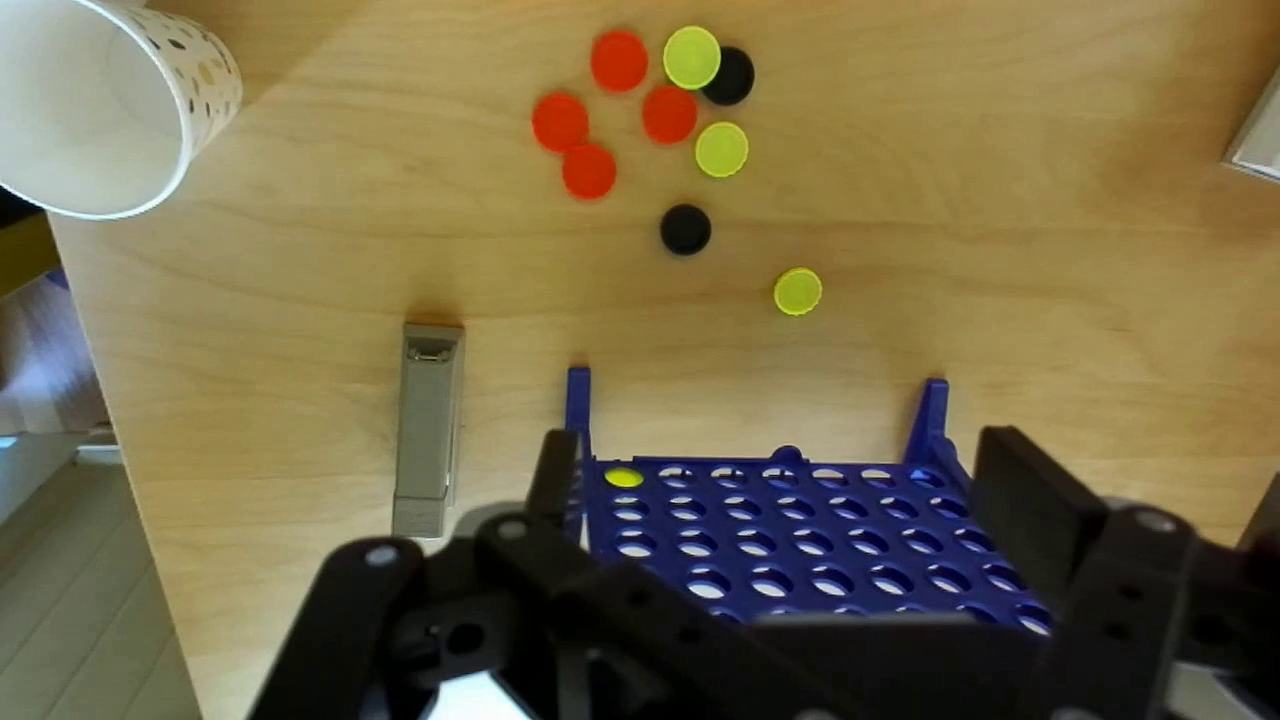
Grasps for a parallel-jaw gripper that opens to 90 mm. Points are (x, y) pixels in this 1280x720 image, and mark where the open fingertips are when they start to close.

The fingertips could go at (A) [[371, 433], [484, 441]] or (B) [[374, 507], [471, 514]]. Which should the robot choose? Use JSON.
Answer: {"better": "A", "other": "off_balance"}

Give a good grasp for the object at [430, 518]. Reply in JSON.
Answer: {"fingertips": [[388, 411], [470, 416]]}

